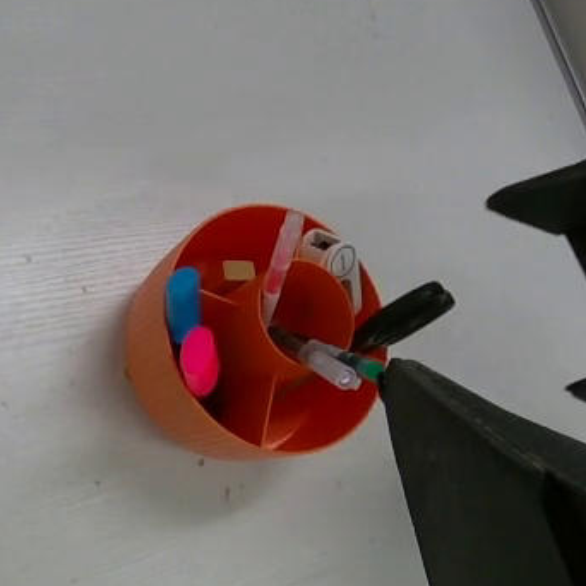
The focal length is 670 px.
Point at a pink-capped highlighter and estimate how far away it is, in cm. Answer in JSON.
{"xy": [199, 362], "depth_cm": 34.0}
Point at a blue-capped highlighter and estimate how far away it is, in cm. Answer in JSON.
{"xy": [182, 298], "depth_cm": 34.6}
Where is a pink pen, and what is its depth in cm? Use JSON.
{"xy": [281, 264], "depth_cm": 34.8}
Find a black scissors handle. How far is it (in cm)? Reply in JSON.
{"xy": [405, 316], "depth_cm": 36.1}
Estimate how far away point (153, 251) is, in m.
0.47
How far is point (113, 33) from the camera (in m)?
0.51
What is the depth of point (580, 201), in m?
0.32
